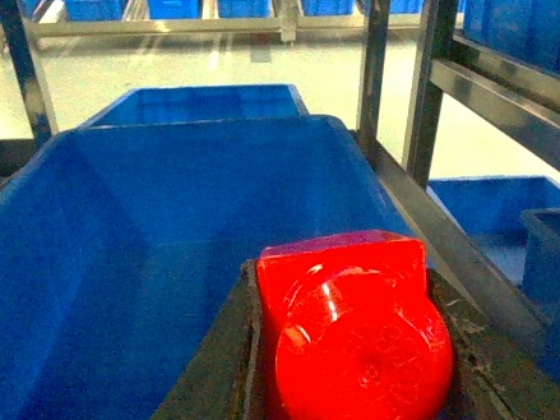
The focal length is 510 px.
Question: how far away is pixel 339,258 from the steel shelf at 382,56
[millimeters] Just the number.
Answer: 1007

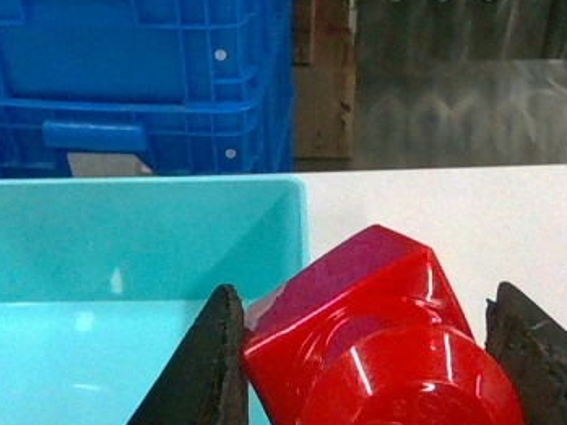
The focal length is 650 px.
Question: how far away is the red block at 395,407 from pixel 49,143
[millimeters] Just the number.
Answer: 651

